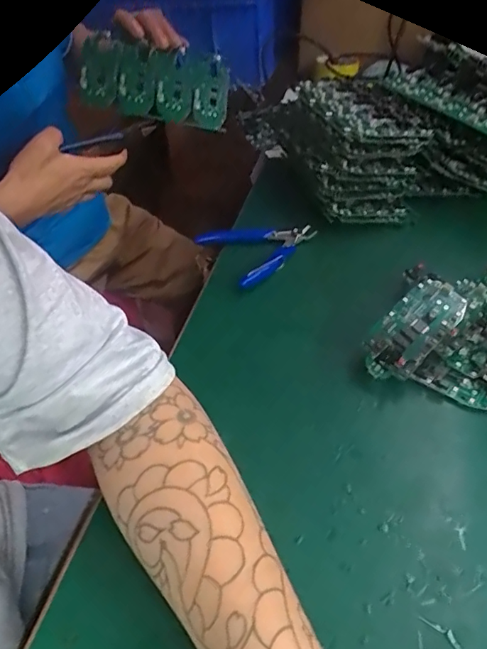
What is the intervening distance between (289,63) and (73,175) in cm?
56.1

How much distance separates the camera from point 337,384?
1.299ft

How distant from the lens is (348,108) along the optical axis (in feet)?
1.848

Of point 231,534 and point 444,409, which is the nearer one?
point 231,534

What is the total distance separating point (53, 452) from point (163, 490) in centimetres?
8.2

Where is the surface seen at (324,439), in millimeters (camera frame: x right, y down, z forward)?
(58, 83, 359)

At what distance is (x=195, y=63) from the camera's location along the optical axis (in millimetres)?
649

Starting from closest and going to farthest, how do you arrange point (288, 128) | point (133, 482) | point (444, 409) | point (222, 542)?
point (222, 542) < point (133, 482) < point (444, 409) < point (288, 128)

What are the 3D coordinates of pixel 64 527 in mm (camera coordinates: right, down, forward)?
(-163, 185, 453)

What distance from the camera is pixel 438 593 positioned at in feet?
0.903

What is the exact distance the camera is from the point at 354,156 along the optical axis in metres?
0.526

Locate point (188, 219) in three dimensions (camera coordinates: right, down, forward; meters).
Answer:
(-0.159, -0.303, 1.435)

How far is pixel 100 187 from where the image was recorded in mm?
616

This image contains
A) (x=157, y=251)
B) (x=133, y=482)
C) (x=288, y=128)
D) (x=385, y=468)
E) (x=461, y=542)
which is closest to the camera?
(x=133, y=482)

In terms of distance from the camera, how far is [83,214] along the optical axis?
2.729ft

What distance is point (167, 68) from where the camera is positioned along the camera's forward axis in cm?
64.3

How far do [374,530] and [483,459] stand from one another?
9.8 centimetres

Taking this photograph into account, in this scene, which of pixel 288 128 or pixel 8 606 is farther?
pixel 288 128

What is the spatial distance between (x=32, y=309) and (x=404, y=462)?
0.254 m

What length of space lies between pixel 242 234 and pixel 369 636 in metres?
0.393

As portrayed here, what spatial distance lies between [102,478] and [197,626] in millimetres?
95

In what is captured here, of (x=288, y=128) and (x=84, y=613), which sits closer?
(x=84, y=613)

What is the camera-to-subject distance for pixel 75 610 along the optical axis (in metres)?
0.273
